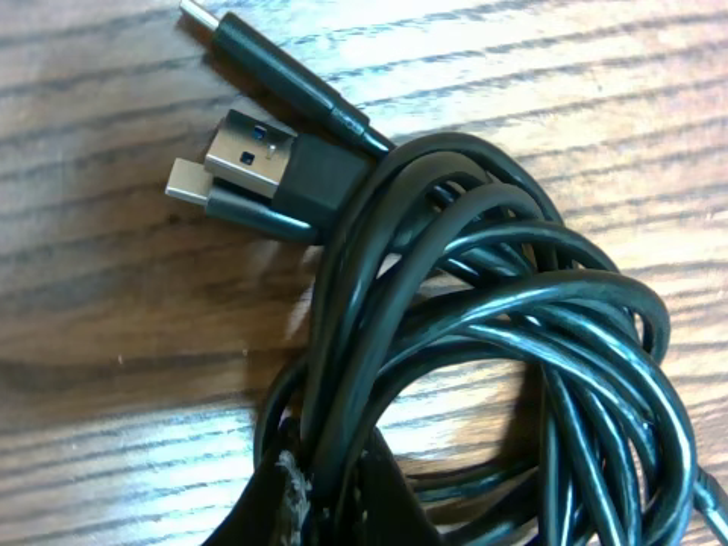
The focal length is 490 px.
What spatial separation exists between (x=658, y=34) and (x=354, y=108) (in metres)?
0.072

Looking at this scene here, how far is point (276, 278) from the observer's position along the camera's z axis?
0.099 m

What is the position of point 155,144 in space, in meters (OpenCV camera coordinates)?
(-0.038, -0.023, 0.088)

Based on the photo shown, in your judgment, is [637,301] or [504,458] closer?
[637,301]

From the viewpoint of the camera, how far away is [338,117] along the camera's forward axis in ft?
0.294

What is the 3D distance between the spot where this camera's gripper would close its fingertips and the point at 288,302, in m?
0.030

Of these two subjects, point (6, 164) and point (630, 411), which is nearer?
point (6, 164)

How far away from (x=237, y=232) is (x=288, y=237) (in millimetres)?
12

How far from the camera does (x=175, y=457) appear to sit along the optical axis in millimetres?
102

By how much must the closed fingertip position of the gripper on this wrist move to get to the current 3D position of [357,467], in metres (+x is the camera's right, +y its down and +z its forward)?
(0.004, -0.002, -0.014)

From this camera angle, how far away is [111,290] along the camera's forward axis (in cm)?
9.1

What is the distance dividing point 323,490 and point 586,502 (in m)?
0.065

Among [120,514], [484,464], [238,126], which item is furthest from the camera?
[484,464]

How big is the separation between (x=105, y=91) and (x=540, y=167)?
0.288 feet

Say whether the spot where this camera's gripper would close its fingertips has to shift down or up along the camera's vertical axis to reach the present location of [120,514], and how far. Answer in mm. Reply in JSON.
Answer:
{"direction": "down", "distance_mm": 17}

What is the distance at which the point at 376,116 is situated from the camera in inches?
3.82

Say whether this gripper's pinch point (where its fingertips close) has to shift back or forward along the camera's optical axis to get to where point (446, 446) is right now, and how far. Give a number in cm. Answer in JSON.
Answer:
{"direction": "forward", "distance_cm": 2.5}

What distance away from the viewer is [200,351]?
9.8 centimetres

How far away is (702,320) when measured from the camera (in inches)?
5.19

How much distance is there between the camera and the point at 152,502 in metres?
0.103

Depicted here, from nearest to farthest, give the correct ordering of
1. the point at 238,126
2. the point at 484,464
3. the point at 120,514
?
the point at 238,126 < the point at 120,514 < the point at 484,464

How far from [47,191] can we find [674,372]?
0.500 ft

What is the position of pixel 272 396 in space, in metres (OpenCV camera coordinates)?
(-0.019, 0.025, 0.100)

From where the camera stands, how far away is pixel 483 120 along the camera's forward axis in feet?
0.338

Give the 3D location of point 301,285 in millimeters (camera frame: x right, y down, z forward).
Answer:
(-13, 3, 101)

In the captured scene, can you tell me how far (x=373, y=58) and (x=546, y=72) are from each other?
0.038m

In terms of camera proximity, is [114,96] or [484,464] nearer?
[114,96]
